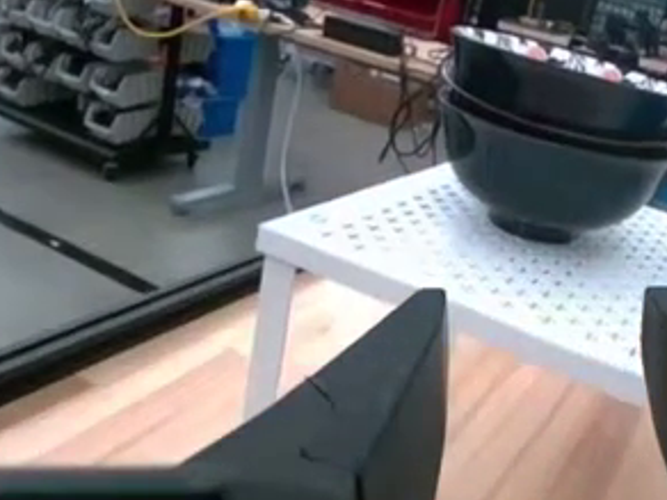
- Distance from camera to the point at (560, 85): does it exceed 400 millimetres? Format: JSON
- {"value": false}
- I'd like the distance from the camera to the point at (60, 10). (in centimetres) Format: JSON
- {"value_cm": 277.0}
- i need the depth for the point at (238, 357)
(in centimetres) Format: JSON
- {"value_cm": 47.0}
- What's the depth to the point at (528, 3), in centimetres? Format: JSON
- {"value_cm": 356.5}
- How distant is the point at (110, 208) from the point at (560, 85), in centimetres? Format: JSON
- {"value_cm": 247.7}
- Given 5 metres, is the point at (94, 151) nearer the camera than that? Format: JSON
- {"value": true}
